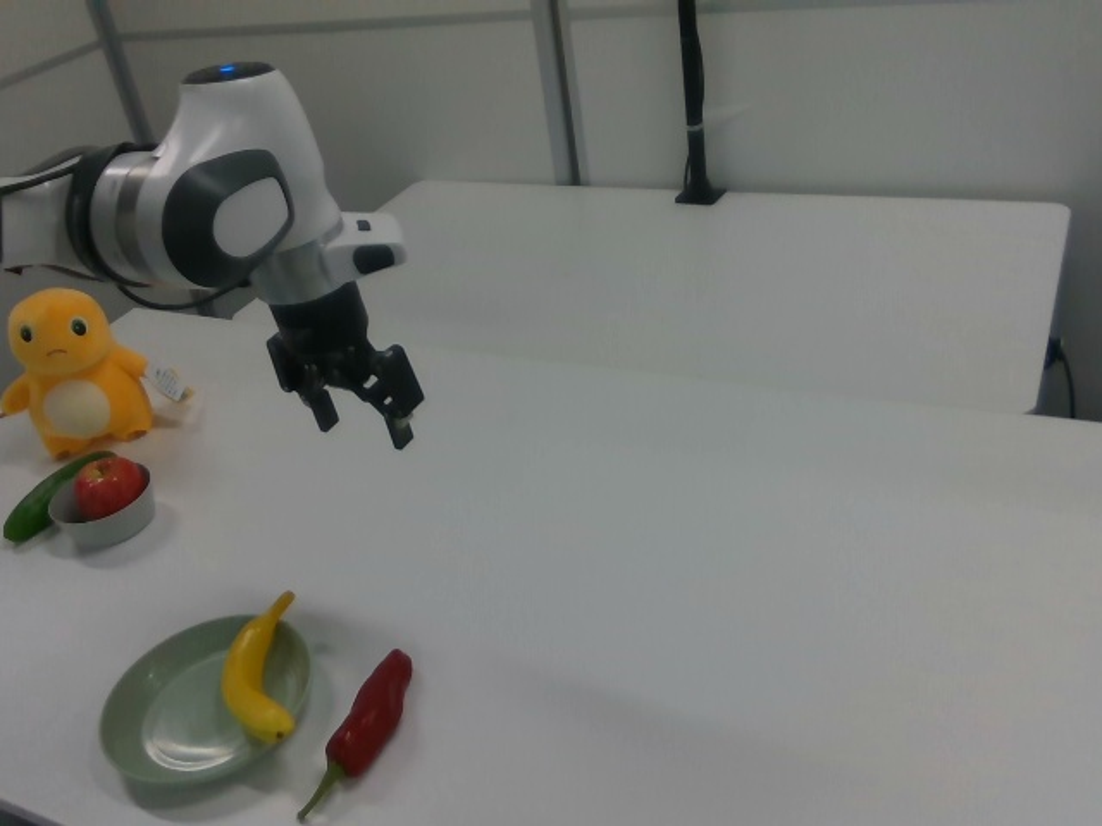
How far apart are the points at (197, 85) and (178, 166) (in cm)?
7.2
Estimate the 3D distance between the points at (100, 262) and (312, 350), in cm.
18.3
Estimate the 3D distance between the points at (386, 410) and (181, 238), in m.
0.259
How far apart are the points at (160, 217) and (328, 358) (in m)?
0.234
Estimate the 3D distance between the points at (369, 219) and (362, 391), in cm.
14.8
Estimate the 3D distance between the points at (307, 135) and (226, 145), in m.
0.078
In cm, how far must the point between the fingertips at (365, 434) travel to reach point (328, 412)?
4.6
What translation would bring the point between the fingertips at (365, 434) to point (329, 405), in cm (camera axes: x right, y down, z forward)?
-3.7, -2.7, 1.5
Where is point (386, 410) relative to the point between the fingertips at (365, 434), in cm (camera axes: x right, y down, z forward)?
2.9, -2.2, -6.1
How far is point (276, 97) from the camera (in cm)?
76.6
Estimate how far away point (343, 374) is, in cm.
90.3
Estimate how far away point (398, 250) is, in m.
0.851
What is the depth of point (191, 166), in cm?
71.8
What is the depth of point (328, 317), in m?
0.861
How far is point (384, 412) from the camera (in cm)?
91.7
